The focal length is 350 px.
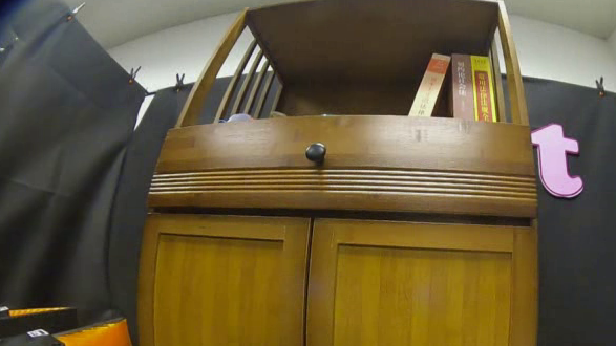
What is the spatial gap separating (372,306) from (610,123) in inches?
47.80

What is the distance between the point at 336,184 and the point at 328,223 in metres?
0.061

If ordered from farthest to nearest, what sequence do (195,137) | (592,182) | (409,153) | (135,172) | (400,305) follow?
(135,172)
(592,182)
(195,137)
(409,153)
(400,305)

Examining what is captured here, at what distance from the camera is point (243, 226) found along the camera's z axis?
1.522 ft

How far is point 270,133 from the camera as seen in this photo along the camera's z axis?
1.702ft

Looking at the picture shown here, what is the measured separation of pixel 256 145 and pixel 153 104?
48.15 inches

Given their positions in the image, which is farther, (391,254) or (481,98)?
(481,98)

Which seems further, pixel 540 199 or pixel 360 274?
pixel 540 199

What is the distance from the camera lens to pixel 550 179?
2.757 ft

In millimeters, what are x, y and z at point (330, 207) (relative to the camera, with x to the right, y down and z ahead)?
(28, 50, 432)

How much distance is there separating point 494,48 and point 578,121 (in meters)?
0.588

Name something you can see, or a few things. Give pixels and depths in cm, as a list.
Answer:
- brown wooden shoe cabinet (345, 171): 45.2 cm

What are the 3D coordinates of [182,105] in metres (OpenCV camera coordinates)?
(-0.576, -0.358, 1.407)

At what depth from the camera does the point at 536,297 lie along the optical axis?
0.301 meters

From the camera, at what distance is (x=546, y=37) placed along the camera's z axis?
1.700 m

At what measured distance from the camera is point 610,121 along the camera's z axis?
872mm

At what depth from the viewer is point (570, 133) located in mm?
895

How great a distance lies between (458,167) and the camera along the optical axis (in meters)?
0.412
